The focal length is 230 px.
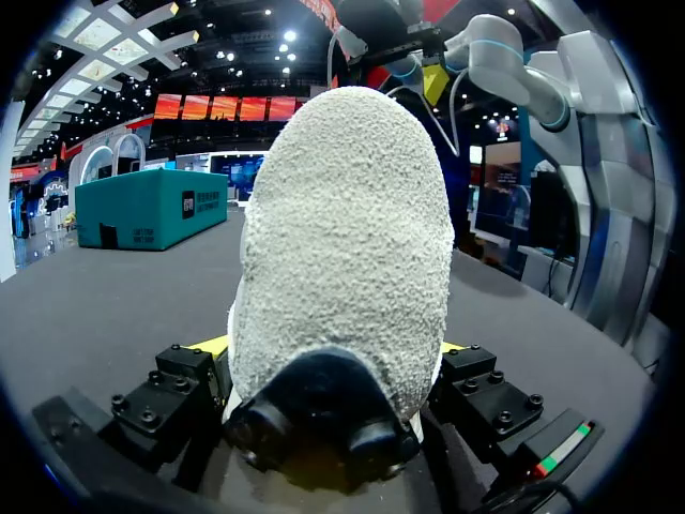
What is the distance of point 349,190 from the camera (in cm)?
6.0

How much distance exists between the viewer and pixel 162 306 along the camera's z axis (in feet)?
0.53

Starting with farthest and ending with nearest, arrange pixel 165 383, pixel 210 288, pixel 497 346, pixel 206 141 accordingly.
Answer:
pixel 206 141 → pixel 210 288 → pixel 497 346 → pixel 165 383

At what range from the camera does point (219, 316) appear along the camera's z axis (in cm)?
16.7

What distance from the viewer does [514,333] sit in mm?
155

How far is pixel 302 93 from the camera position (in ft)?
15.73

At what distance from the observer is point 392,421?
0.158 feet

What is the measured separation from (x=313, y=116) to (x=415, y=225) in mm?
46

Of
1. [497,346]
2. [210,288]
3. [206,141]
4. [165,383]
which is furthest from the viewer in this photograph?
[206,141]

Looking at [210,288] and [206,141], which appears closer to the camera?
[210,288]

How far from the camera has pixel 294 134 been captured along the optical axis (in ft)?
0.20

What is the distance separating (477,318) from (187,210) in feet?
1.67

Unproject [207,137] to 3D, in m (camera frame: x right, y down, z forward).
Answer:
(-3.278, -3.050, 4.644)

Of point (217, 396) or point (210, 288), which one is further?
point (210, 288)

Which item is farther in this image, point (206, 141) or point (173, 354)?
point (206, 141)

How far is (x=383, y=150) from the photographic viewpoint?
61 mm

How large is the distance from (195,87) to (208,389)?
705.3 cm

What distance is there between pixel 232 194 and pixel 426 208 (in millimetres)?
6183

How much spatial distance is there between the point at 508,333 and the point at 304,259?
21.1cm

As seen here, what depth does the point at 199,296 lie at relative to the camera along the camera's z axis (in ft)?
0.63

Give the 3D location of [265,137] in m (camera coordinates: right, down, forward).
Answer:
(-1.734, -3.020, 5.095)

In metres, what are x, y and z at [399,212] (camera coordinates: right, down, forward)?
(0.018, -0.012, 0.061)

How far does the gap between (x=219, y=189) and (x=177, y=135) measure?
619.9cm
